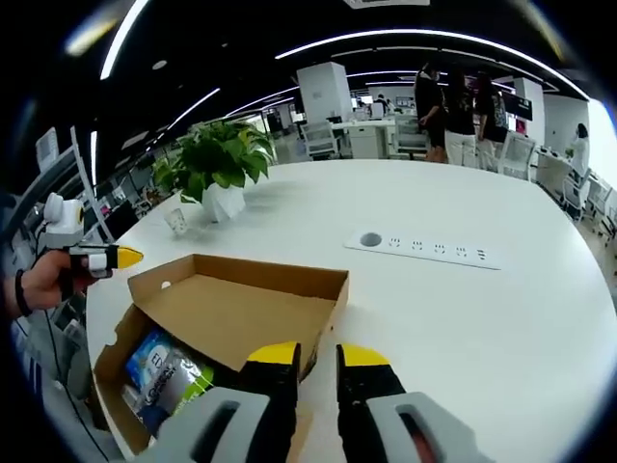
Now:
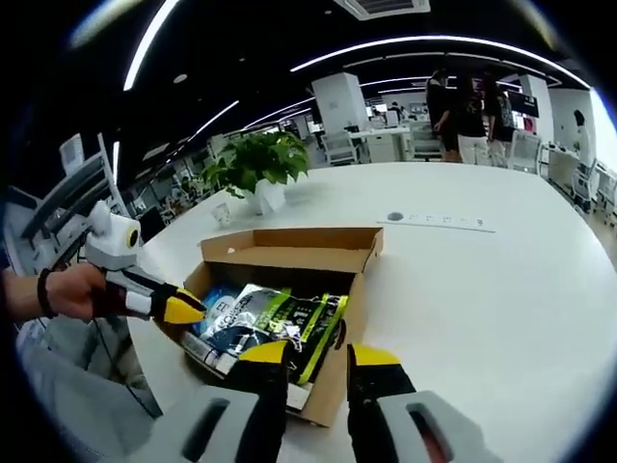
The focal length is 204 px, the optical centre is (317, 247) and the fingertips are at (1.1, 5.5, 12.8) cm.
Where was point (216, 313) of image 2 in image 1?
[151, 366]
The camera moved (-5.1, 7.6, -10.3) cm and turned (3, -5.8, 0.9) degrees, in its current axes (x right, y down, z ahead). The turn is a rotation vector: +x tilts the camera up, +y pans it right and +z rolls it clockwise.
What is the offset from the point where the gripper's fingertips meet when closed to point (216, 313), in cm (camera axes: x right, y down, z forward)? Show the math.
Same point in image 1: (151, 366)
Lens distortion: too large to triangulate
Estimated depth: about 30.7 cm
Right of the camera: about -17.3 cm
Down from the camera: about 11.2 cm
Offset = (right, down, depth) - fingertips = (-17.3, 11.2, 30.7) - (1.1, 5.5, 12.8) = (-18.4, 5.7, 17.9) cm
Between the fingers? no
